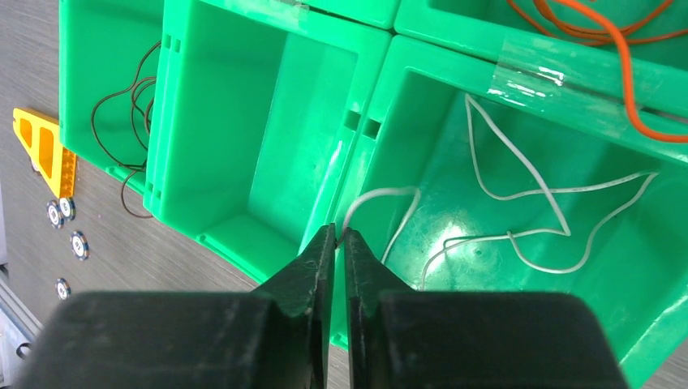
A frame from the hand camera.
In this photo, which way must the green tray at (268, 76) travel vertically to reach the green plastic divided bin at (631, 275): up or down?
down
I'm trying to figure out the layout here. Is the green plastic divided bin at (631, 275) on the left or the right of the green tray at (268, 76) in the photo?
right
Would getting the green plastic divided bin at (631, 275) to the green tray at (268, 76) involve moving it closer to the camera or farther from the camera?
farther
